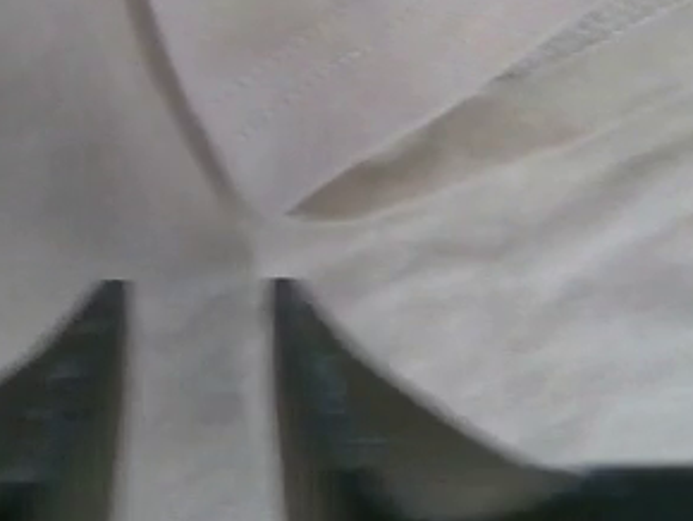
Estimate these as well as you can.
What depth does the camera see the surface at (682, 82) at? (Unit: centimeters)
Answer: Depth: 17 centimeters.
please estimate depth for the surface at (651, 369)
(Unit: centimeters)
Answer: I'd estimate 18 centimeters.
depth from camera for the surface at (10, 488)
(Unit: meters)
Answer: The camera is 0.07 meters from the surface at (10, 488).
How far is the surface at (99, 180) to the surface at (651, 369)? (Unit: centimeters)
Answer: Around 11 centimeters, point to point.
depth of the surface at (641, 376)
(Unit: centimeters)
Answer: About 18 centimeters from the camera.
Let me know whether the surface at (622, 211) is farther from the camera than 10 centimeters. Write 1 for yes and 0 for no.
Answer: 1
